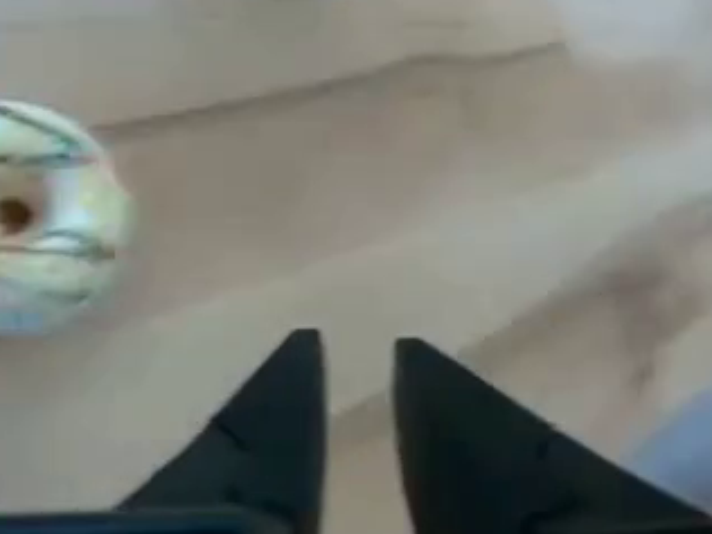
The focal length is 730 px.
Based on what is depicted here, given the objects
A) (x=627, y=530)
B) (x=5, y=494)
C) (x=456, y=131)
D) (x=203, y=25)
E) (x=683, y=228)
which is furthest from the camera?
(x=683, y=228)

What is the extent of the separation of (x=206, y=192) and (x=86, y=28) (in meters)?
0.06

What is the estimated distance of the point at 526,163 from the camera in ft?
1.01

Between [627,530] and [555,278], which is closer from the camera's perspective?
[627,530]

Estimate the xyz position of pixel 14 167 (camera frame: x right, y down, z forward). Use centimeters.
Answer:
(-7.3, -2.1, 15.0)

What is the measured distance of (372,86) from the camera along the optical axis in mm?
257

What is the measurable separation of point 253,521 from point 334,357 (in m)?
0.19

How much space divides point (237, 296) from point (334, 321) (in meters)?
0.04

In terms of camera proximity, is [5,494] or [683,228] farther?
[683,228]

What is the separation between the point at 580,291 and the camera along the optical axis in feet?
1.04

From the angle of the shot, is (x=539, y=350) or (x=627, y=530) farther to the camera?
(x=539, y=350)

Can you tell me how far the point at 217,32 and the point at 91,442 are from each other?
0.12 metres

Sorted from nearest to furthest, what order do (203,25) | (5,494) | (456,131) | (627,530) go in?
1. (627,530)
2. (5,494)
3. (203,25)
4. (456,131)

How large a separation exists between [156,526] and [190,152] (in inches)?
7.07

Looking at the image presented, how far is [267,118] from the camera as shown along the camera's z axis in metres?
0.22

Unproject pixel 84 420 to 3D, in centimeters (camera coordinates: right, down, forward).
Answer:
(-6.7, 3.7, 17.5)

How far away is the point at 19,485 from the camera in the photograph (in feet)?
0.54

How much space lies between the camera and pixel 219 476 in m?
0.06

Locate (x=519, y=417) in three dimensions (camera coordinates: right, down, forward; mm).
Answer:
(17, 16, 81)

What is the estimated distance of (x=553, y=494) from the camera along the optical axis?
65mm

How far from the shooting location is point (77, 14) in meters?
0.19

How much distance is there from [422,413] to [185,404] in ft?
0.38

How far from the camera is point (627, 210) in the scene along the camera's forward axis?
1.162 feet
